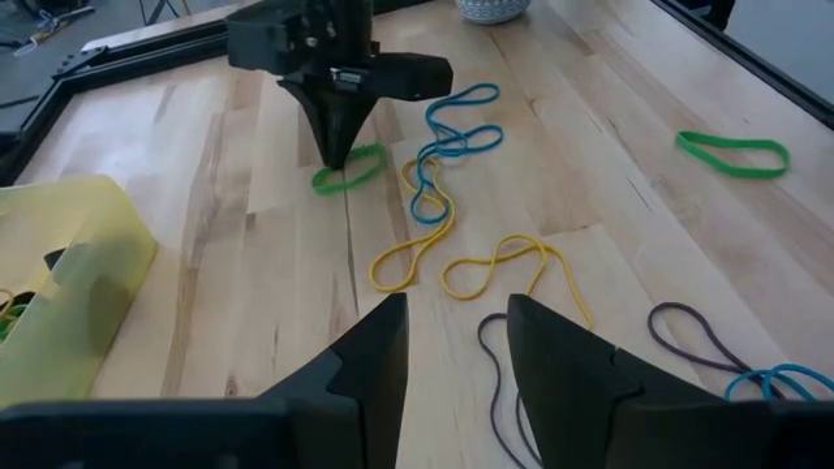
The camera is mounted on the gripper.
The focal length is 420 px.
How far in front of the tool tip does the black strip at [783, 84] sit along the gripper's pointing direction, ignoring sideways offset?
approximately 0.272 m
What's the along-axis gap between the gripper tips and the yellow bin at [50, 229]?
approximately 0.224 m
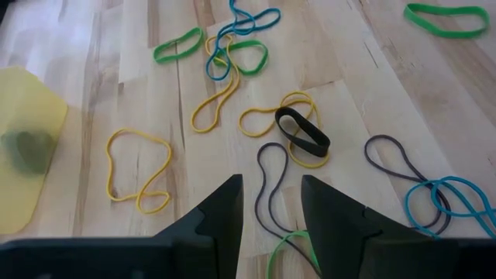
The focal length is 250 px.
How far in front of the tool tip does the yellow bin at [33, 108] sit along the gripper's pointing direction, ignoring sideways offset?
approximately 0.186 m
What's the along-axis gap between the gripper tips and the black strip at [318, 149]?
approximately 0.100 m
